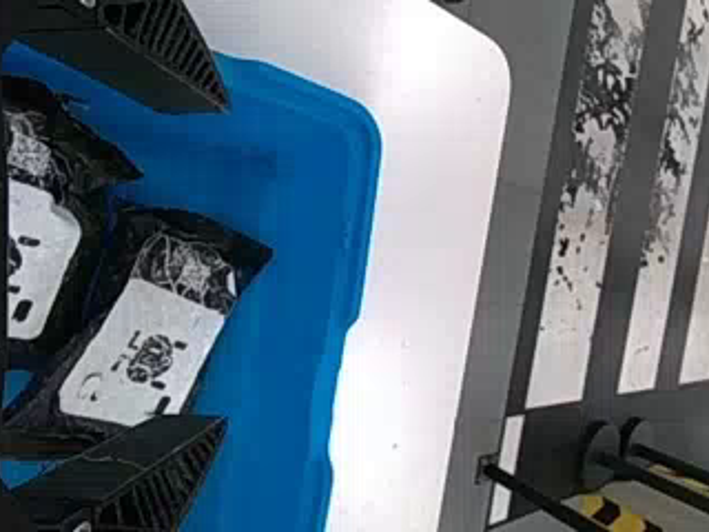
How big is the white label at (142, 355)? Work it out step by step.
Real span: about 6.5 cm
Edge pixels: (110, 421), (173, 294)
Span in pixels = sqrt((173 - 110)^2 + (421 - 294)^2) = 142 px
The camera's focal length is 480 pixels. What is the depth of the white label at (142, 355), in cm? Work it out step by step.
Distance = focal length * real span / span in pixels = 480 * 6.5 / 142 = 22.0 cm
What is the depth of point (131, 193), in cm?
25.8
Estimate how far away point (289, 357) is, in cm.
28.2
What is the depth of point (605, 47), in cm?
184.7
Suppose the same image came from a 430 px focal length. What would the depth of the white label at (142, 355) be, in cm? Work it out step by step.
Distance = focal length * real span / span in pixels = 430 * 6.5 / 142 = 19.7 cm
